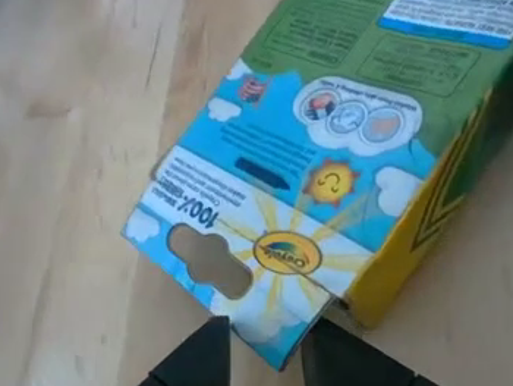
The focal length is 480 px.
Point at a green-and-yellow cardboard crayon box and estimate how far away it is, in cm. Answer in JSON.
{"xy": [339, 144], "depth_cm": 11.0}
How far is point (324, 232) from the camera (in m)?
0.104
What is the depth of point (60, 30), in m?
0.259
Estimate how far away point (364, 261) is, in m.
0.099
